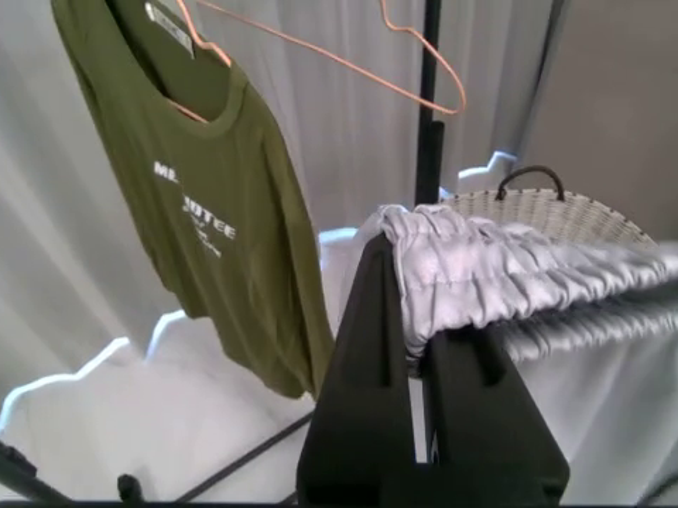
Measured from the camera, the point at <482, 126> is 1.66 metres away.
Measured from the camera, the point at <602, 30> is 1.29 metres away.
Measured from the camera, the point at <58, 226> is 1.05 metres away.
Measured from the camera, the point at <534, 144> is 1.63 metres away.
Measured from the camera, the point at <574, 75> is 1.41 metres away.
Measured from the camera, the point at <141, 305> is 1.29 metres away.
The estimated depth of the point at <483, 64> from the camera is 1.47 metres.
The vector from the point at <534, 144> to the point at <141, 305> has a length of 1.40 metres.
